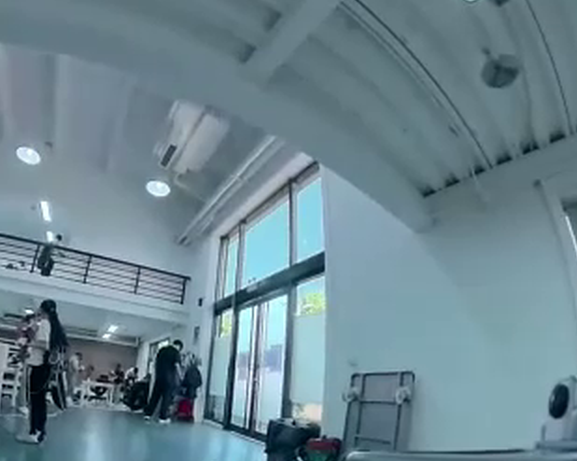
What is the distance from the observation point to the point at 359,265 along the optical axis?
320.3cm

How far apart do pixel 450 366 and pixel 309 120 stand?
207.1 cm

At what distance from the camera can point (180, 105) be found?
4739 mm

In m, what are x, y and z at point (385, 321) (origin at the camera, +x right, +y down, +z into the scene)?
(0.964, 0.827, 2.658)

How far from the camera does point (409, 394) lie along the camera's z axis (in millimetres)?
2079

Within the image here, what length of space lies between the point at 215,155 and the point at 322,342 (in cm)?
418.7

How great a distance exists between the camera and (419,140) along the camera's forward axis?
219.7 centimetres

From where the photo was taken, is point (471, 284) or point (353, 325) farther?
point (353, 325)

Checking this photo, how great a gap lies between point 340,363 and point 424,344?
91.3cm

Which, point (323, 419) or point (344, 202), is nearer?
point (323, 419)

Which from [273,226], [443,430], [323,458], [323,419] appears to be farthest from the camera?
[273,226]

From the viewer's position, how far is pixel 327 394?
270.0 centimetres

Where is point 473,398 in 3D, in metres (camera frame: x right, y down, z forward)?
(1.468, 1.113, 1.781)

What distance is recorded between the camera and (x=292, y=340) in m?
3.971

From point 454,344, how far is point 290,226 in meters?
3.252

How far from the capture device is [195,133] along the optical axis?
525.0 centimetres

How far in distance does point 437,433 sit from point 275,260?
368.0 cm

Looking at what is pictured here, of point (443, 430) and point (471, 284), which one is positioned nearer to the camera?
point (443, 430)

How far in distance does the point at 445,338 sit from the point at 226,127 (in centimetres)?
469.2

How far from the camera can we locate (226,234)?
22.421ft

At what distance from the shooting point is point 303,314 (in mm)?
4069

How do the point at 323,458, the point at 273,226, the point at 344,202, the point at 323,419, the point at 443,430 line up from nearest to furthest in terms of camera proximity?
the point at 443,430, the point at 323,458, the point at 323,419, the point at 344,202, the point at 273,226

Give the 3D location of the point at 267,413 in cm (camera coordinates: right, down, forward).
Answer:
(-19.9, 272.7, 366.9)
